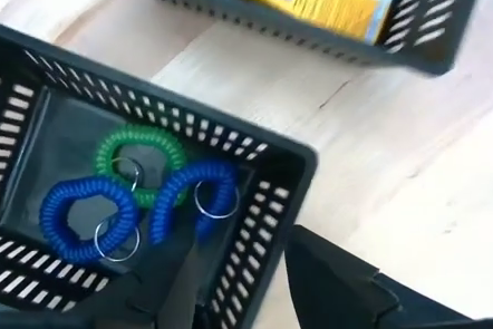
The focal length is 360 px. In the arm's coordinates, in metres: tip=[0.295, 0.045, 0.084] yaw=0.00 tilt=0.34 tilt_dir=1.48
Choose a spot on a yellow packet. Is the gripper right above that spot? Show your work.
Yellow packet: at (339, 1)
Where the gripper would land: (222, 213)
Offset right in the image ≈ 0.057 m
Offset up in the image ≈ 0.105 m
Image right, in the arm's axes = (cos(yaw), sin(yaw)) = (cos(0.00), sin(0.00)) = (1.000, 0.000)
Image up, in the arm's axes = (-sin(yaw), cos(yaw)) = (0.000, 1.000)
Move = offset right × image right + offset up × image up = 0.057 × (1.000, 0.000) + 0.105 × (0.000, 1.000) = (0.057, 0.105) m
Target = tip + move = (0.295, 0.045) + (0.057, 0.105) = (0.352, 0.150) m
Distance to move = √(0.057² + 0.105²) = 0.119 m
Lined up (within 0.02 m)? 0.119 ≥ 0.02, so no
